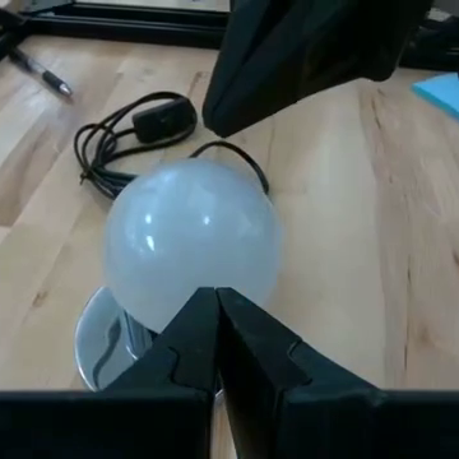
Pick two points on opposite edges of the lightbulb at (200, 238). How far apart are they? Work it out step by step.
Actual span: about 5.4 cm
Endpoints: (105, 262), (277, 219)
Apparent span = sqrt((277 - 105)^2 + (262 - 219)^2) = 177 px
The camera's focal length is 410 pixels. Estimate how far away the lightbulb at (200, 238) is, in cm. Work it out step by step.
Distance from the camera = focal length * actual span / apparent span = 410 * 5.4 / 177 = 12.5 cm
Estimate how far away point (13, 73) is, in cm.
47.6
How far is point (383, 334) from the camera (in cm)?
25.1
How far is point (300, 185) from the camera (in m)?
0.343
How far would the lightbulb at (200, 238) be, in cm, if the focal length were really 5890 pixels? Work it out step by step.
Distance from the camera = focal length * actual span / apparent span = 5890 * 5.4 / 177 = 179.7 cm
